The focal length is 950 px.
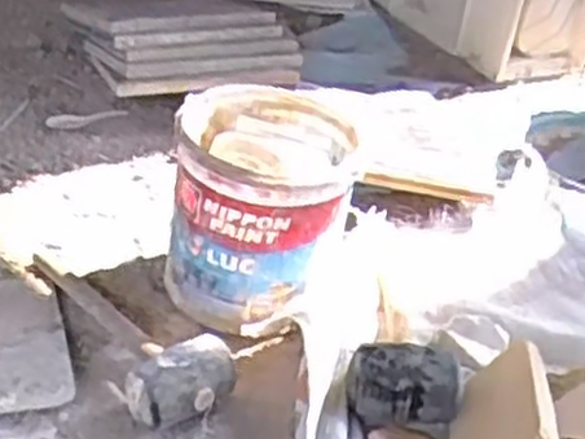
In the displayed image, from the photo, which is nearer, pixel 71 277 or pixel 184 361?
pixel 184 361

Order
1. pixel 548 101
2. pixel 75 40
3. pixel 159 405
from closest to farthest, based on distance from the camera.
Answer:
pixel 159 405, pixel 75 40, pixel 548 101

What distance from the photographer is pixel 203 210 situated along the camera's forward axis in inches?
34.59

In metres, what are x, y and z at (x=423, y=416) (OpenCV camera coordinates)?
(0.118, 0.176, 0.856)

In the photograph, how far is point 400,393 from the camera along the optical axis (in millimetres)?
842

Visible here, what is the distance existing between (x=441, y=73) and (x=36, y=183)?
0.687 m

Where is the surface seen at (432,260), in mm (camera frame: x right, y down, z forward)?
(168, 49, 1128)

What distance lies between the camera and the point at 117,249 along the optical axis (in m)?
1.044

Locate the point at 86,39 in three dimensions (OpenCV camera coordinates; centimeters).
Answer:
(-29.4, -25.7, 135.1)

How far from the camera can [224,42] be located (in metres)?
1.280

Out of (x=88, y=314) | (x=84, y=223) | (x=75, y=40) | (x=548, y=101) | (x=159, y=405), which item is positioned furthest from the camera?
(x=548, y=101)

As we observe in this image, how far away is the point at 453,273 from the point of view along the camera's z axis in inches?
44.68

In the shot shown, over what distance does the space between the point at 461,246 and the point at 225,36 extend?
0.432 m

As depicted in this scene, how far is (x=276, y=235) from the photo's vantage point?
0.875 m

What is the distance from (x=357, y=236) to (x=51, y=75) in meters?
0.524

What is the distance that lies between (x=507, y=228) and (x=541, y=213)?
0.062m

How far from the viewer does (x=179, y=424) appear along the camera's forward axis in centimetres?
83.6

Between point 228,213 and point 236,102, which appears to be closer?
point 228,213

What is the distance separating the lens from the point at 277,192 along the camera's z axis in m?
0.841

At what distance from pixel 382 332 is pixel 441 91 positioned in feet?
2.006

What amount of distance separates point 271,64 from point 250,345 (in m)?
0.487

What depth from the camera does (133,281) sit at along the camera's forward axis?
3.221 ft

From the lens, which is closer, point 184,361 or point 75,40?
point 184,361
